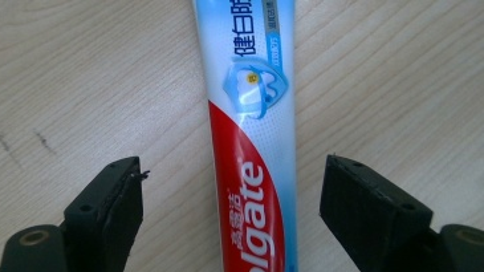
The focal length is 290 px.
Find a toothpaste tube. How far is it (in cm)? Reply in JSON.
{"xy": [244, 28], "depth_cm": 13.9}
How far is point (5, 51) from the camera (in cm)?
16.5
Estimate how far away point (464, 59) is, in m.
0.15
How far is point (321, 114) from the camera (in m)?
0.16
